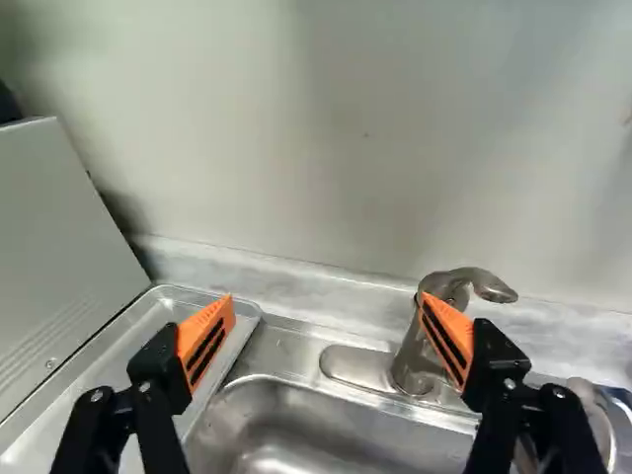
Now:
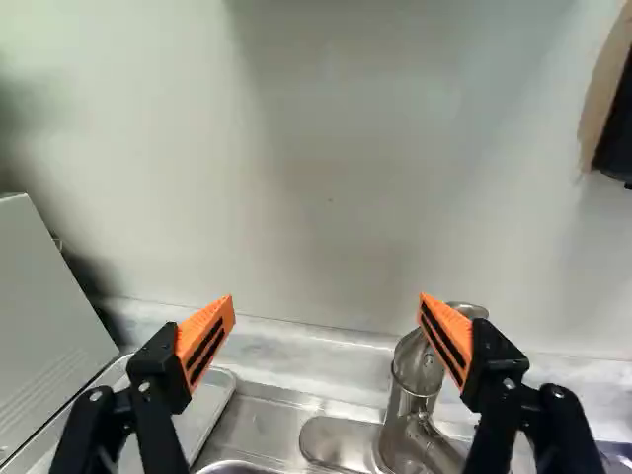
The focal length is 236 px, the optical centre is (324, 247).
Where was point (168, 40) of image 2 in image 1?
out of view
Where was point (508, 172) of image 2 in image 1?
[556, 110]
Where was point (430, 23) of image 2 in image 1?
out of view
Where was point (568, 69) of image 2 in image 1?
out of view
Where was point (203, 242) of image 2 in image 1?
[233, 180]
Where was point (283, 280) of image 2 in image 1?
[310, 221]
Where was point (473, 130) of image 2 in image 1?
[527, 61]
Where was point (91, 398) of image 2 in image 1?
on the gripper
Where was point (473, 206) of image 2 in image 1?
[513, 147]
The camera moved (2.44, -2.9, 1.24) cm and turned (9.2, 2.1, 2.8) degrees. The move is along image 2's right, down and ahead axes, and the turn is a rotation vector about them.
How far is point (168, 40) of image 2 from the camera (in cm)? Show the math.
In image 1: out of view, so can't triangulate
Depth ~ 23.5 cm
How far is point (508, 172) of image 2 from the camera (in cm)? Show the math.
In image 1: (556, 110)
Lens distortion: too large to triangulate
Depth ~ 22.8 cm
